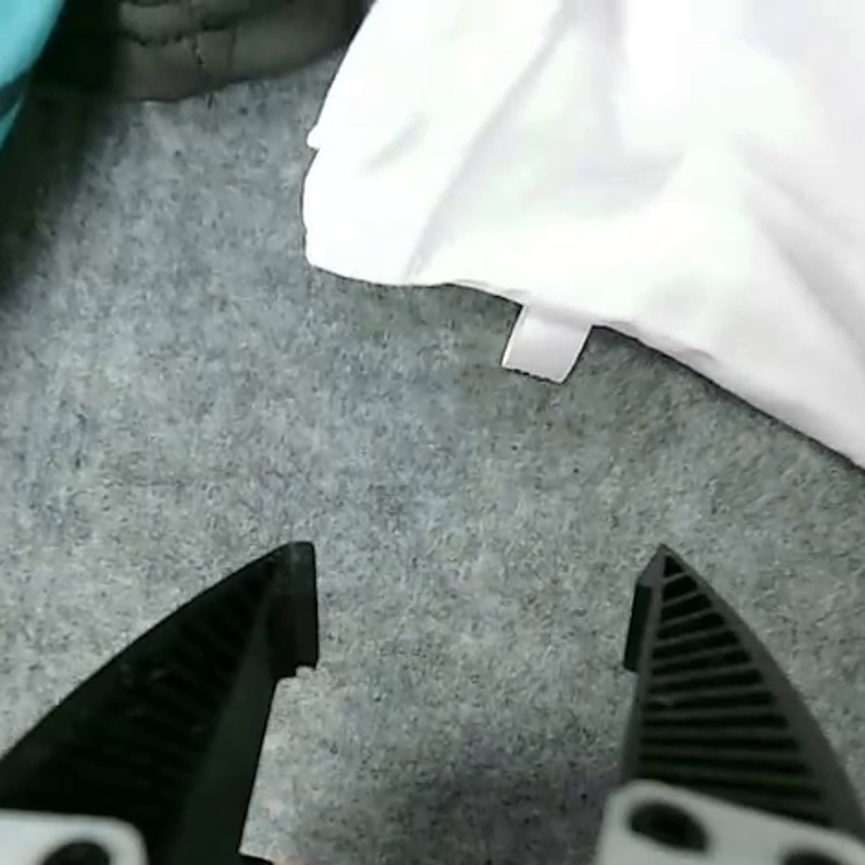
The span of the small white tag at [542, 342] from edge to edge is 1.5 centimeters.
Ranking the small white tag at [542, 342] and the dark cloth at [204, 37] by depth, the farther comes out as the small white tag.
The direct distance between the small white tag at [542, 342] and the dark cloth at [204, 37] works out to 8.9 centimeters.
